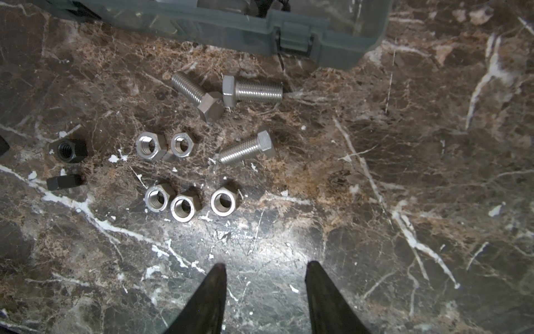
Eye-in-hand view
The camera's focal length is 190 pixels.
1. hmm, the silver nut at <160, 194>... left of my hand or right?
left
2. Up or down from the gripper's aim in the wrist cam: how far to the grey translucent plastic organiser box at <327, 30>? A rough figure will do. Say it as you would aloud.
up eleven centimetres
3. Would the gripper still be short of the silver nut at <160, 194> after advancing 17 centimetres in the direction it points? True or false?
false
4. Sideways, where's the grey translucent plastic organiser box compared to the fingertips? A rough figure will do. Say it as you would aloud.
right four centimetres
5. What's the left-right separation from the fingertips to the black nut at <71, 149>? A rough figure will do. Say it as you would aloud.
left twenty centimetres
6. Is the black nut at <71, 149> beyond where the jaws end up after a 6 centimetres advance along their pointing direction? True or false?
true
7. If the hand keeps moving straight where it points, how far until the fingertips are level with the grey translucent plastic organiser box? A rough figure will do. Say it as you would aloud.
eight centimetres
